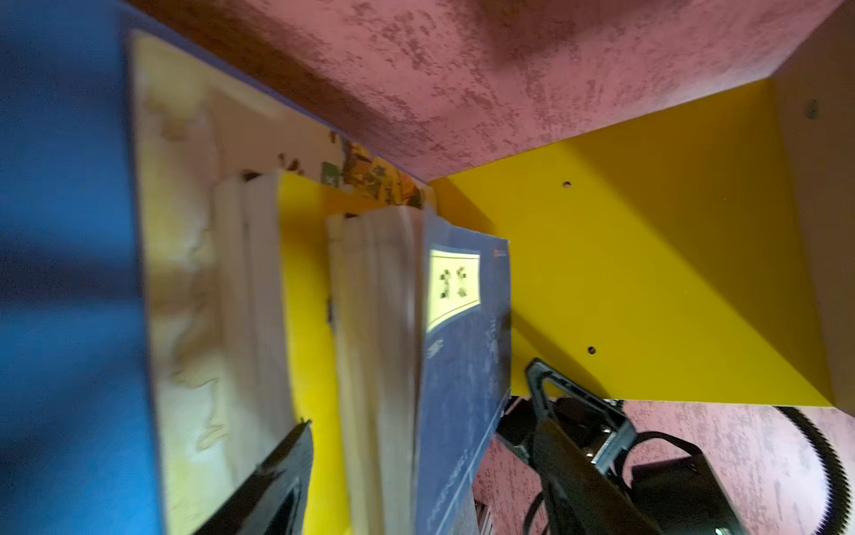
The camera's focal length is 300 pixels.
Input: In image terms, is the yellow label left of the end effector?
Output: No
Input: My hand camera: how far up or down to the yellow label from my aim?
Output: Up: 2.3 cm
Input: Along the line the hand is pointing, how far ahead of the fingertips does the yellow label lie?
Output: 6.4 cm
